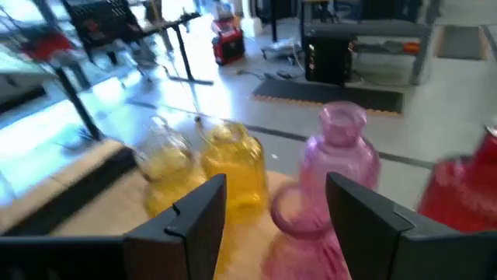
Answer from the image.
### The arm nudges the yellow vase seen at [231, 156] directly toward the taller pink vase seen at [340, 152]. In which image direction does the yellow vase seen at [231, 156] move, right or left?
right

### If the arms must not cross, with one working from the image's left and the other from its right, which object goes to the right arm, the red vase seen at [458, 203] or the taller pink vase seen at [340, 152]?
the red vase

### If the photo were rotated 90 degrees counterclockwise, would the red vase seen at [458, 203] appear above or below the yellow vase seen at [231, 156]?
above

